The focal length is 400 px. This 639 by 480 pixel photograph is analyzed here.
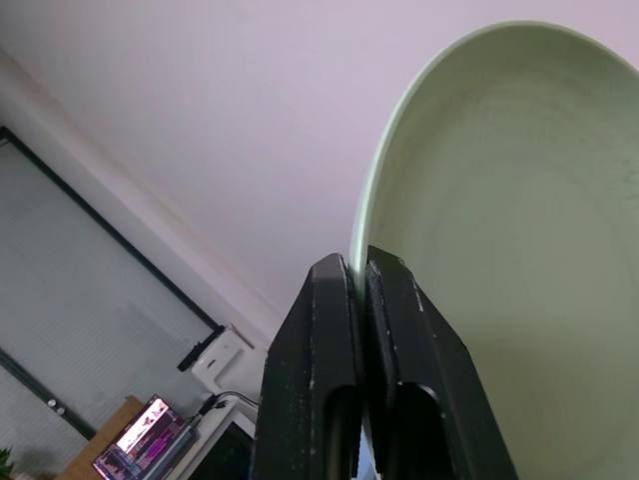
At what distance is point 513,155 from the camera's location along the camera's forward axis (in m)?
0.149

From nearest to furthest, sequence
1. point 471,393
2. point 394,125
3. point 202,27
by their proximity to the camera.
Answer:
point 471,393 → point 394,125 → point 202,27

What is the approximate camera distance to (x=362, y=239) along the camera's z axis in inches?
3.38

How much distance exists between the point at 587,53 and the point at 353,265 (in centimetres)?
13.4

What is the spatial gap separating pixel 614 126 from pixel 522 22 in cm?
7.0

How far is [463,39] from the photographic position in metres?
0.113

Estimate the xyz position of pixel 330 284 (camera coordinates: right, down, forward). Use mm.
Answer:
(3, 9, 75)

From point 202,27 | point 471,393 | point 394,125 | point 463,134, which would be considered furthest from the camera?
point 202,27

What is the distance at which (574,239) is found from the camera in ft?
0.516

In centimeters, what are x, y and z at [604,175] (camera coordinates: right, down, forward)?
(12.5, -2.8, 16.7)

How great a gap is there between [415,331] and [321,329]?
1.6cm

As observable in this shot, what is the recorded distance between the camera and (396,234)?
4.46 inches

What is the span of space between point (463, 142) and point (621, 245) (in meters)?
0.093

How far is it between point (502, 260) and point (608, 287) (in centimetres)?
6.0

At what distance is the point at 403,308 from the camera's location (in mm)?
71

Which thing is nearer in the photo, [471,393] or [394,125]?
[471,393]

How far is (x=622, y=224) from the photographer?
0.550ft

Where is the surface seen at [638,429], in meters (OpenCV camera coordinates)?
(0.114, 0.066, 0.136)

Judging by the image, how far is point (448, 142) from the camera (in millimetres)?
131

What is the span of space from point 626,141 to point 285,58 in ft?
2.567

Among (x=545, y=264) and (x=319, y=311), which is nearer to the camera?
(x=319, y=311)

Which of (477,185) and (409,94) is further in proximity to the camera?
(477,185)

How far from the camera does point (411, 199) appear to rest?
12.0cm
